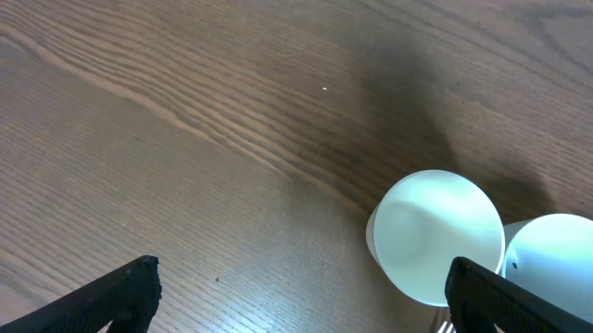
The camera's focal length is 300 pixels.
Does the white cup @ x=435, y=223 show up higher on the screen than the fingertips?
Yes.
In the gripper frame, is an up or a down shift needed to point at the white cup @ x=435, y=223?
It's down in the gripper's frame.
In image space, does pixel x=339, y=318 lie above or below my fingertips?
Pixel x=339, y=318 appears below the fingertips in the camera image.
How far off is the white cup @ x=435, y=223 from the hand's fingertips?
7 inches, roughly.
